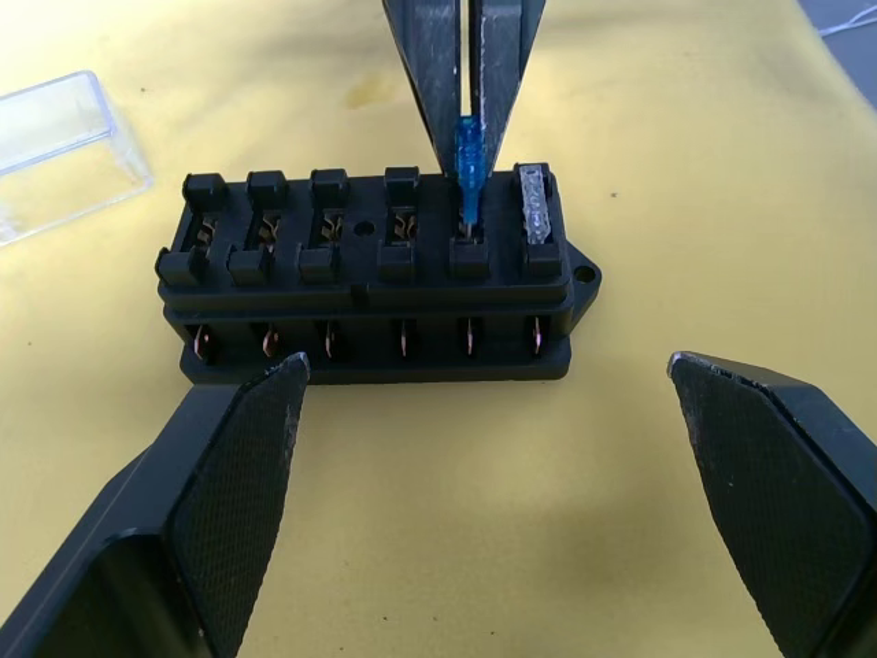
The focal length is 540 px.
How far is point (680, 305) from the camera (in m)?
0.13
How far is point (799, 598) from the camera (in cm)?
6.6
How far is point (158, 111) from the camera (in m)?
0.18
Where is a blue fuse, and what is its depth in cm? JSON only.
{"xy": [470, 137], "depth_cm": 9.8}
